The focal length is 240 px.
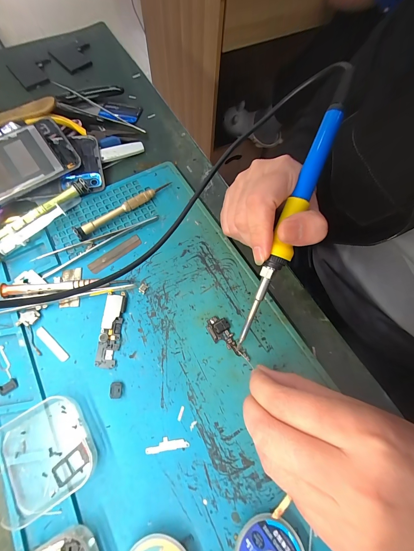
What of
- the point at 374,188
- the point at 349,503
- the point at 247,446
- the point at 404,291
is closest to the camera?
the point at 349,503

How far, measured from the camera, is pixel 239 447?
7.12 inches

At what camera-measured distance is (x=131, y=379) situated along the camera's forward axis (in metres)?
0.195

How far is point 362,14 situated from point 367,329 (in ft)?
2.631

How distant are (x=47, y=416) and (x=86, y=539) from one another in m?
0.082

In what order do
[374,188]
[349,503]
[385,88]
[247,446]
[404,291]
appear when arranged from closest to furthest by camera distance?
[349,503]
[247,446]
[385,88]
[374,188]
[404,291]

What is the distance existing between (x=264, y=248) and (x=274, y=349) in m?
0.089

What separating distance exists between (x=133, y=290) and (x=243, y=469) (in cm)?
16.7

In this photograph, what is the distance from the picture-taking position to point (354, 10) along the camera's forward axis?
62.9 cm

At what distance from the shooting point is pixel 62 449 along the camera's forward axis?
0.169 meters

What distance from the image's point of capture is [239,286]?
232 mm

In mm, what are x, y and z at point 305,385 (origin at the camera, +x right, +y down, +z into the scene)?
(69, 78, 173)

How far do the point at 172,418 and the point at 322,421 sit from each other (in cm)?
11.0

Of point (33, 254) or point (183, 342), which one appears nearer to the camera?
point (183, 342)

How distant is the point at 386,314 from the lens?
1.086ft

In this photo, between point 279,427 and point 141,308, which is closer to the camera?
point 279,427

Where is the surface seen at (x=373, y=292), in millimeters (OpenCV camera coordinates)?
(223, 24, 340)

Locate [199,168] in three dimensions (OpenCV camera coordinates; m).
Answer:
(-0.010, -0.127, 0.289)

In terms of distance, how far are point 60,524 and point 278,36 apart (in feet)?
3.261

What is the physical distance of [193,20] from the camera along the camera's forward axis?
724 mm

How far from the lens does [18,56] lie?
1.156ft

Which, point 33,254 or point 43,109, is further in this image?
point 43,109

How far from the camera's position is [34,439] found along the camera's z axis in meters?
0.171
